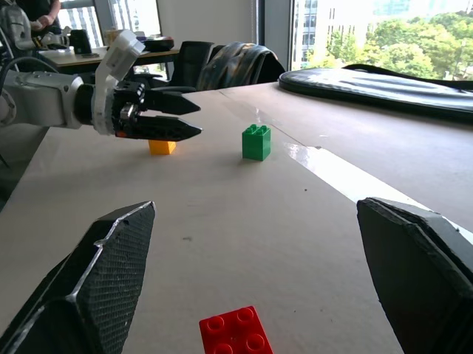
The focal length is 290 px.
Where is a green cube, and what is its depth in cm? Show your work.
Position in the image: (256, 136)
Opposite edges: (242, 141), (269, 142)
Span in the image = √((269 - 242)² + (142 - 141)²) = 27 px
Actual span ≈ 3.7 cm
Depth = focal length × actual span / span in the image = 290 × 3.7 / 27 = 39.7 cm
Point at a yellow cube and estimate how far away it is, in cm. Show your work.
Position in the image: (158, 147)
Opposite edges: (149, 147), (174, 147)
Span in the image = 174 - 149 = 25 px
Actual span ≈ 3.6 cm
Depth = focal length × actual span / span in the image = 290 × 3.6 / 25 = 41.8 cm
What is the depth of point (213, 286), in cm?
21.7
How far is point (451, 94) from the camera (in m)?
0.506
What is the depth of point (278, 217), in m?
0.282
